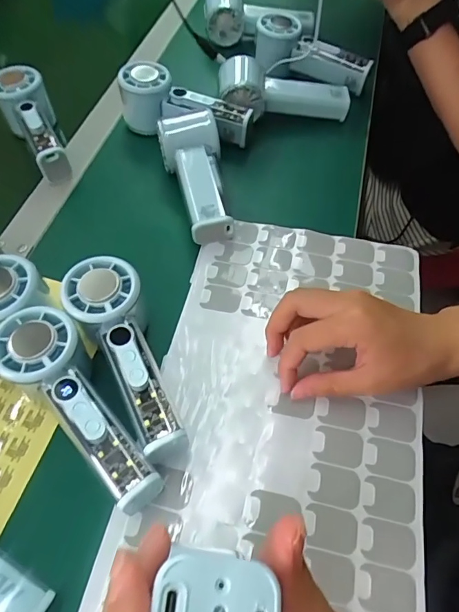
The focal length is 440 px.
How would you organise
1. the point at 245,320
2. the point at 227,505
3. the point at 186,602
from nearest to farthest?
the point at 186,602
the point at 227,505
the point at 245,320

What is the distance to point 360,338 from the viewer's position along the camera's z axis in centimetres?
29.3

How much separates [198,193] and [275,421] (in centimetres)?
21.7

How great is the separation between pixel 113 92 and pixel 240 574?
495 millimetres

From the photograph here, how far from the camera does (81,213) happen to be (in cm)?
52.7

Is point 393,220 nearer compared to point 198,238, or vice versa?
point 198,238

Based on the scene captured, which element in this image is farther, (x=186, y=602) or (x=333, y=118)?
(x=333, y=118)

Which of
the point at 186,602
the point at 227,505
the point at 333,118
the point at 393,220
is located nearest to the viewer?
the point at 186,602

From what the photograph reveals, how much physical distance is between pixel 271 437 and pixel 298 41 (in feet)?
1.57

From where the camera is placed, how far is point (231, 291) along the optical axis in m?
0.39

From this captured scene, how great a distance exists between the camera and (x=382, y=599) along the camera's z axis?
26.5 centimetres

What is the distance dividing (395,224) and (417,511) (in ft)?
1.64

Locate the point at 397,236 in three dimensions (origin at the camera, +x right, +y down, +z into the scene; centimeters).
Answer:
(26.6, -11.1, 69.6)

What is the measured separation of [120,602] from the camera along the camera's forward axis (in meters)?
0.13

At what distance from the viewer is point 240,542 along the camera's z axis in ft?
0.92

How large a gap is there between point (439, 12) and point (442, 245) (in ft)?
1.10

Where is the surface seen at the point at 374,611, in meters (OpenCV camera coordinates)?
(0.086, 0.182, 0.261)

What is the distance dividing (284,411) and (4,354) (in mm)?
201

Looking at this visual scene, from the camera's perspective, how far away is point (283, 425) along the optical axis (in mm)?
322

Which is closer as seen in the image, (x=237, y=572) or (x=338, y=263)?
(x=237, y=572)

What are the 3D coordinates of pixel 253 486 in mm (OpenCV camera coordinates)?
(17, 123, 298)

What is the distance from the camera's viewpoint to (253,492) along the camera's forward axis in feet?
0.97

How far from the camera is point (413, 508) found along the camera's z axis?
0.29m
